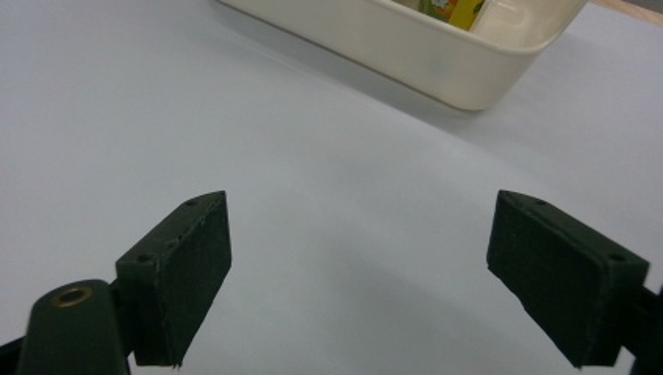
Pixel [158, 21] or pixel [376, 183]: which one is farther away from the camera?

pixel [158, 21]

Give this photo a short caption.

Open gripper near a cream container

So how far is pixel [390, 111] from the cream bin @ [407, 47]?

3.5cm

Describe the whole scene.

Two dark gripper fingers reach in from the lower left and lower right over a plain, pale surface. At the top, a cream container with rounded corners is partly in view, holding something with green and yellow on it. The area between the fingers is empty.

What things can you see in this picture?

There are two dark gripper fingers, a pale surface, and a cream container with something green and yellow inside.

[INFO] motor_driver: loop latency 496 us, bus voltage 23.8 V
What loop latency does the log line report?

The log line reports a loop latency of 496 us.

